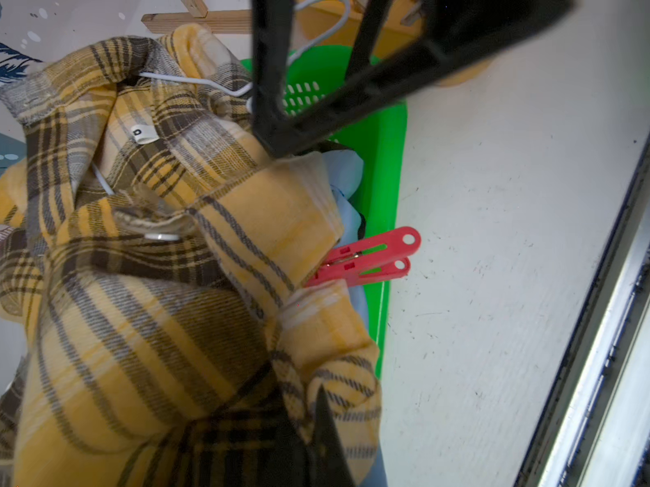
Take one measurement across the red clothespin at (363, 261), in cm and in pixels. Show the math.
True size ≈ 1.9 cm
Opposite edges: (357, 241), (371, 283)
Size in pixels = sqrt((371 - 357)^2 + (283 - 241)^2) = 44 px
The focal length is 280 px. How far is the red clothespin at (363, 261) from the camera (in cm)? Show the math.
Depth = focal length * true size / size in pixels = 280 * 1.9 / 44 = 12.1 cm
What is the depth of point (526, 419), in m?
0.193
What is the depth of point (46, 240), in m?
0.150
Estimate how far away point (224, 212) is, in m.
0.103
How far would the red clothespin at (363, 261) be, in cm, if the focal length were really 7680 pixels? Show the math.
Depth = focal length * true size / size in pixels = 7680 * 1.9 / 44 = 331.6 cm
